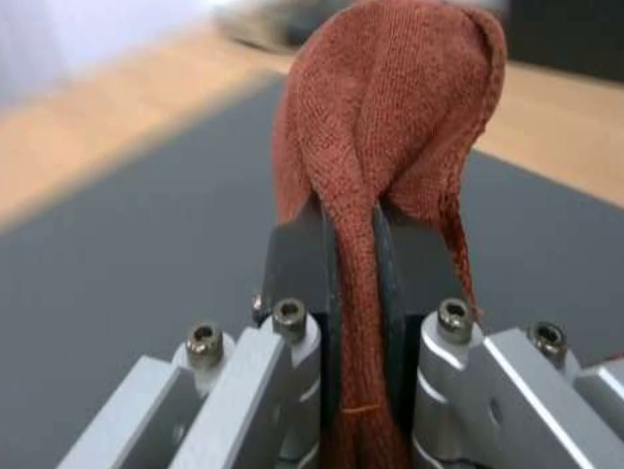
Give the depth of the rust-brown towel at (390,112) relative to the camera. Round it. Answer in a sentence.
Seen from the camera, the rust-brown towel at (390,112) lies at a depth of 0.13 metres.
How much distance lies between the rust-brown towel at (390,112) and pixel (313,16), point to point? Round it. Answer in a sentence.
The distance of the rust-brown towel at (390,112) from pixel (313,16) is about 0.54 metres.
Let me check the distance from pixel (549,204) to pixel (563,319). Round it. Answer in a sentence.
The vector from pixel (549,204) to pixel (563,319) has a length of 0.09 metres.
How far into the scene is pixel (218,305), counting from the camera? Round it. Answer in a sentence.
The depth of pixel (218,305) is 0.30 metres.
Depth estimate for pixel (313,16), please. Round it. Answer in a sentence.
The range from the camera to pixel (313,16) is 0.62 metres.
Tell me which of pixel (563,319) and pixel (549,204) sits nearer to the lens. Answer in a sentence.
Of pixel (563,319) and pixel (549,204), the camera is closer to pixel (563,319).
